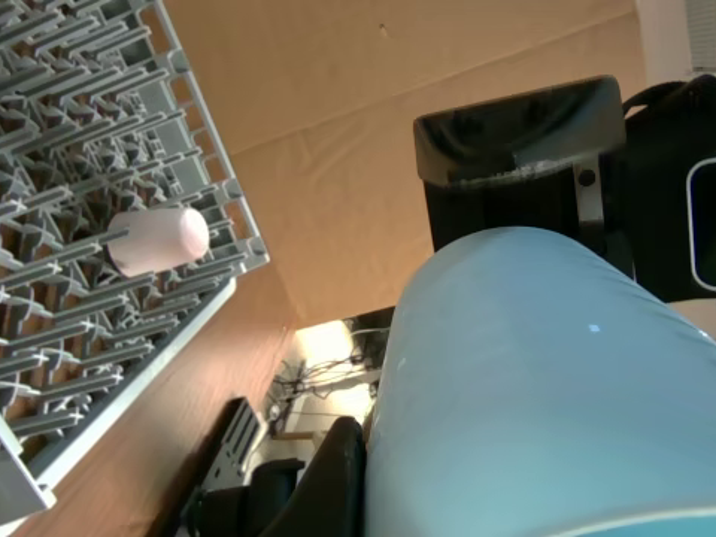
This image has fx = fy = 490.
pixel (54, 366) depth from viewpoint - 45.0cm
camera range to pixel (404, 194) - 92.7cm
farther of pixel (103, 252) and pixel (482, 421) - pixel (103, 252)
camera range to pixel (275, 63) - 84.7cm
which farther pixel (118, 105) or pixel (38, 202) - pixel (118, 105)
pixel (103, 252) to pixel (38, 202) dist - 12.3cm
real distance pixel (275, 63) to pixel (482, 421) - 88.5cm
